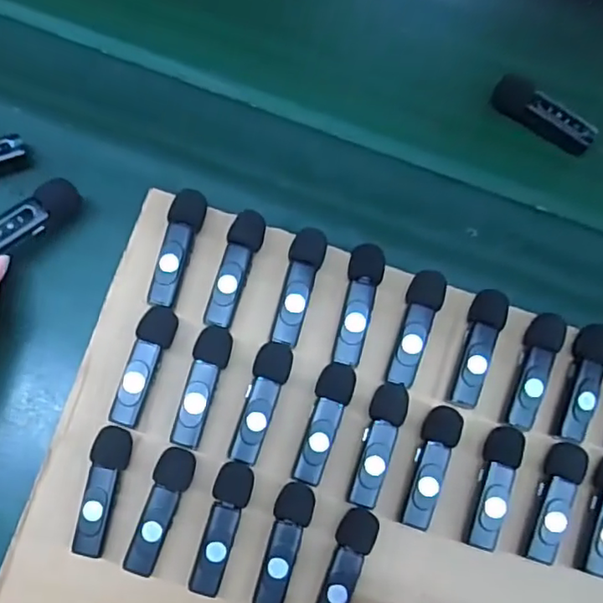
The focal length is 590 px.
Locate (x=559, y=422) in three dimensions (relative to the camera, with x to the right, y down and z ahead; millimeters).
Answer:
(138, 67, 334)

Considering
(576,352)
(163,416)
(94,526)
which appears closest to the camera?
(94,526)

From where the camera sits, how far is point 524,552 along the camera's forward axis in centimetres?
31.2

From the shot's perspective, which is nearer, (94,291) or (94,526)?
(94,526)

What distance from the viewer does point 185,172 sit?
347 millimetres

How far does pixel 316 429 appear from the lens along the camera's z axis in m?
0.302

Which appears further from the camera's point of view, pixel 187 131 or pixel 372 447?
pixel 187 131

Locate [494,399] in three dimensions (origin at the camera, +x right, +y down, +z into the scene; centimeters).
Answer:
(10.7, 5.7, 34.3)

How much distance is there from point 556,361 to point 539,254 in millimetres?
65

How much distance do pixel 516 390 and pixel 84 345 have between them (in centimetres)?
23.5

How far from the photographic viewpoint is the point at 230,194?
1.134ft

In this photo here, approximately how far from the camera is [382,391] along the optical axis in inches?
12.66

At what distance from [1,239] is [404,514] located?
0.250m

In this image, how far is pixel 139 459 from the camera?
297 millimetres

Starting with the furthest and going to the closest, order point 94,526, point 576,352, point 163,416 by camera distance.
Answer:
point 576,352 > point 163,416 > point 94,526

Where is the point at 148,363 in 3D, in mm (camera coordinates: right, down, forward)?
(-79, 32, 296)

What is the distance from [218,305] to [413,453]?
13.2cm

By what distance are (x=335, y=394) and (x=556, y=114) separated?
22.4 centimetres

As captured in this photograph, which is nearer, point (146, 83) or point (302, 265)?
point (302, 265)

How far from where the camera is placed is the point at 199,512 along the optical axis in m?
0.293

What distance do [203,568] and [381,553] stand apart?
95mm

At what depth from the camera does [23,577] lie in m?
0.270

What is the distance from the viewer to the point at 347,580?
0.939 feet
